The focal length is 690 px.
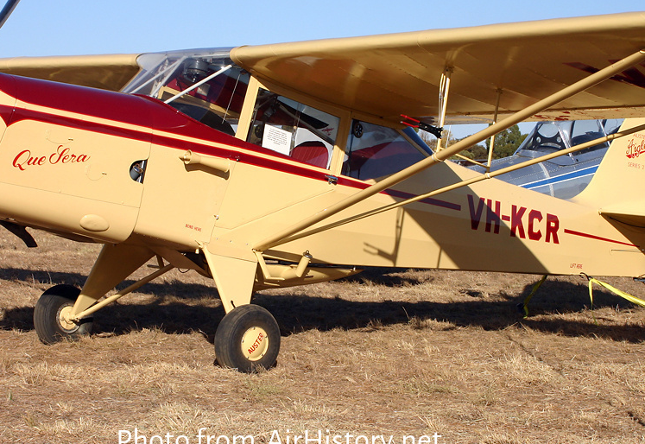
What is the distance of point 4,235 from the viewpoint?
14975 millimetres

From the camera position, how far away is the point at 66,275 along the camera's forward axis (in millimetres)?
9947

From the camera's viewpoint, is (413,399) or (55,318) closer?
(413,399)

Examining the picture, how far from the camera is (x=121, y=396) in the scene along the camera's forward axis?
14.8ft

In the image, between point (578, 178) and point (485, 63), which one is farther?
point (578, 178)

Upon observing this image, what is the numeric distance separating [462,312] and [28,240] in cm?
536

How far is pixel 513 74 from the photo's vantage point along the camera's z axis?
5757mm

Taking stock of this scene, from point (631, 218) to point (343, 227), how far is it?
4.01 metres

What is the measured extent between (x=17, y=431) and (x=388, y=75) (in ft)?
13.0

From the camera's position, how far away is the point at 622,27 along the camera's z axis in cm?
446

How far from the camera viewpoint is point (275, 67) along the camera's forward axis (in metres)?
5.70

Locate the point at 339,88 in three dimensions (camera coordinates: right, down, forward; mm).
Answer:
(152, -1189, 6149)

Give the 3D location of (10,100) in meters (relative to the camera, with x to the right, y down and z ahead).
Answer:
(-2.12, -0.82, 4.55)

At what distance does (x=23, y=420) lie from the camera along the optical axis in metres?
3.90

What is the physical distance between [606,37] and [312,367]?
3230mm

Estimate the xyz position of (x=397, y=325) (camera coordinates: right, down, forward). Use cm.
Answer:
(84, 115, 779)

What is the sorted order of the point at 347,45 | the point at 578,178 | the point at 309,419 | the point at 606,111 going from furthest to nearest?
the point at 578,178 → the point at 606,111 → the point at 347,45 → the point at 309,419

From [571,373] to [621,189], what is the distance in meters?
3.60

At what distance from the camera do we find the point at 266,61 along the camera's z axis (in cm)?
560

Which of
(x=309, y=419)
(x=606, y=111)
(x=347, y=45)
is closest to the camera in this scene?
(x=309, y=419)

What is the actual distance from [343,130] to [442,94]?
1.16 m

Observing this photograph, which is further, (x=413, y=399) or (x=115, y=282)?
(x=115, y=282)

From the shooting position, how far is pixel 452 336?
729 cm
